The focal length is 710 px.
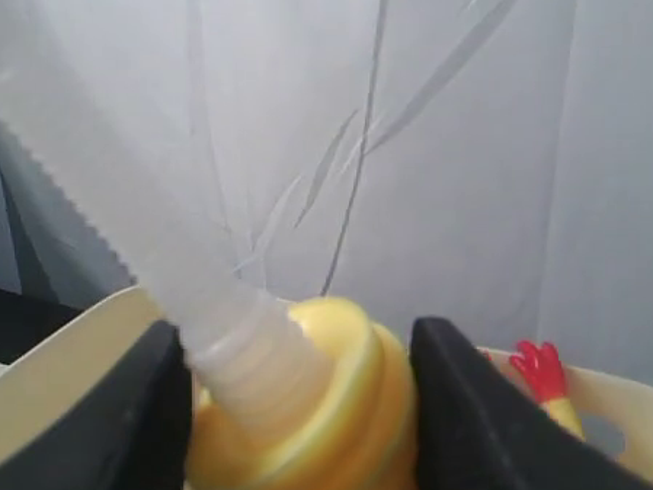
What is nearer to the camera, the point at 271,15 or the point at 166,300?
the point at 166,300

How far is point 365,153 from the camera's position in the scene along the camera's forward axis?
0.552m

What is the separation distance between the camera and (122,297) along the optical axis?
0.457m

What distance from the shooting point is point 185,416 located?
0.108 metres

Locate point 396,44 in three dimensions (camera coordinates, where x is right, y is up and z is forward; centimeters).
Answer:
(5.0, 14.3, 50.4)

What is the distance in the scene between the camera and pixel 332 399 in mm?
95

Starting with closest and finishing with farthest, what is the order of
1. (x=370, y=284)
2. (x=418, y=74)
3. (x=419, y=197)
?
(x=418, y=74) < (x=419, y=197) < (x=370, y=284)

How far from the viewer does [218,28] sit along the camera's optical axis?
0.554m

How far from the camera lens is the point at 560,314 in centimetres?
55.3

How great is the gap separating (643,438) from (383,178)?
0.254m

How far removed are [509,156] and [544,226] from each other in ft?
0.190

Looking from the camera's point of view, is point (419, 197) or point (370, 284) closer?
point (419, 197)

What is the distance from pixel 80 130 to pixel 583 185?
46.1cm

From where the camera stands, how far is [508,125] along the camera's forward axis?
0.501m

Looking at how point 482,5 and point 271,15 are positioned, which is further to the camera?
point 271,15

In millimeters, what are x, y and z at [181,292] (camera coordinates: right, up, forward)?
(-19, -6, 95)

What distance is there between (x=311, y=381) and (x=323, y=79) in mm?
464

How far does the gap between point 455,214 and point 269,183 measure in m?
0.158

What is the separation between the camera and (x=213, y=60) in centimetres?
56.9

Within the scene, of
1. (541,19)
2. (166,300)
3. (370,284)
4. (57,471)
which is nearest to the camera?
(57,471)

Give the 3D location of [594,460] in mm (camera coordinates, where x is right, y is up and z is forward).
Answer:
(27, -22, 78)

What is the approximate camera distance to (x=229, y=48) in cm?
55.9

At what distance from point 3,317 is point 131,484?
41.23 inches
